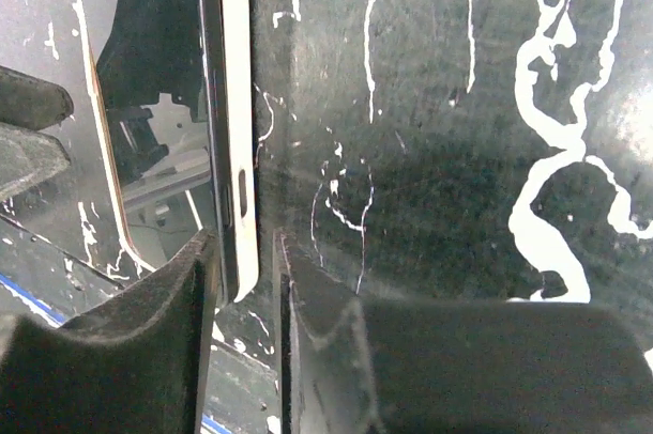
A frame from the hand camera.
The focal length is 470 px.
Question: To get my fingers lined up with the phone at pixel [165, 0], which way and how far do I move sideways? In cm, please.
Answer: 2.5 to the left

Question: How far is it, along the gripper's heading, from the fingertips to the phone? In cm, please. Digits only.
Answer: 6.1

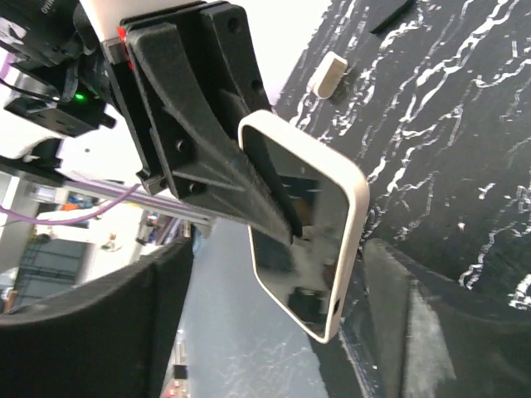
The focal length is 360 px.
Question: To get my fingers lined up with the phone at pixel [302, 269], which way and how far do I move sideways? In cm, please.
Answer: 1.1 to the right

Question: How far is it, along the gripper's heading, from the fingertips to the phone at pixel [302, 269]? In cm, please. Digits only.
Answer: 2.1

